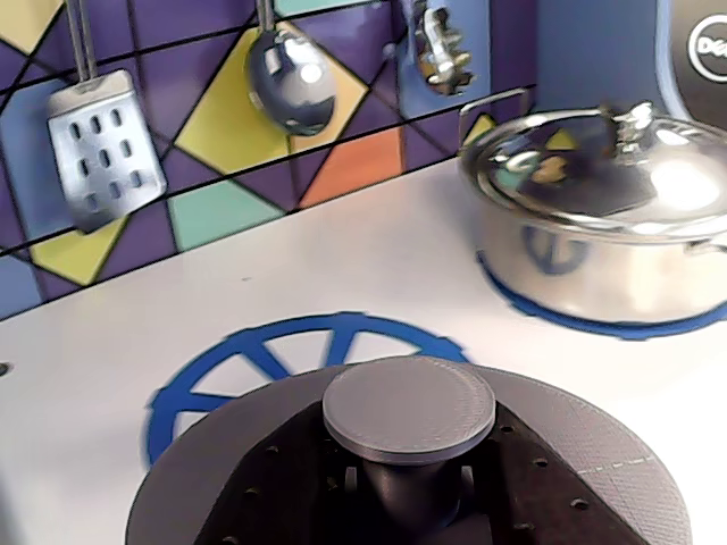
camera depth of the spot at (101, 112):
253 millimeters.
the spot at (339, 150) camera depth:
325 millimeters.
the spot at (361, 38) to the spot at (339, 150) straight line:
49 millimeters.
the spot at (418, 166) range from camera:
356 millimeters.
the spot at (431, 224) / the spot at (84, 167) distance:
136 millimeters.
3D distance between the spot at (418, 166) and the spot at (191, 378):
170 millimeters.
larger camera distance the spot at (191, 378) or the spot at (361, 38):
The spot at (361, 38).
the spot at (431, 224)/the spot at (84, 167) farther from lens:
The spot at (431, 224).
